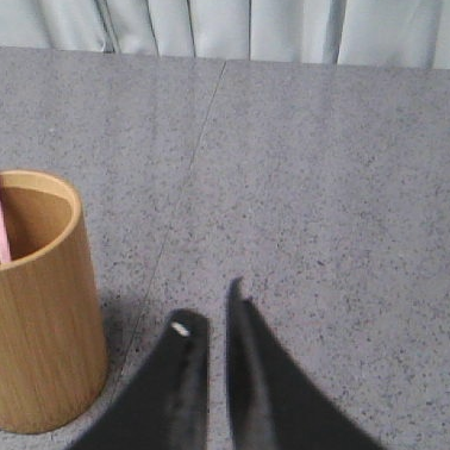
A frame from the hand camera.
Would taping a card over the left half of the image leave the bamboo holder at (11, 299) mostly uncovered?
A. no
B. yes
A
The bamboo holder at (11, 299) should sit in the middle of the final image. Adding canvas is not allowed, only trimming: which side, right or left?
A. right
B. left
A
